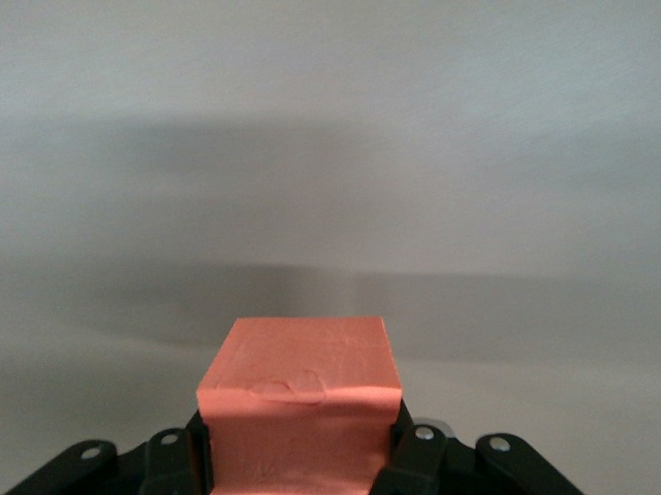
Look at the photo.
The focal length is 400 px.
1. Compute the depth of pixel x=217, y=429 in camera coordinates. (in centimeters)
Around 12.5 centimeters.
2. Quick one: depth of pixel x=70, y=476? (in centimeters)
It's about 9.5 centimeters away.
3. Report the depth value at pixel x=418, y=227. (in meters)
About 0.243 meters.
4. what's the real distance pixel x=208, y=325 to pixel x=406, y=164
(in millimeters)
roughly 170 millimeters
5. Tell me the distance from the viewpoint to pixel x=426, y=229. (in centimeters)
Roughly 24.3 centimeters from the viewpoint.
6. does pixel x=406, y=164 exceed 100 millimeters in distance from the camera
Yes.
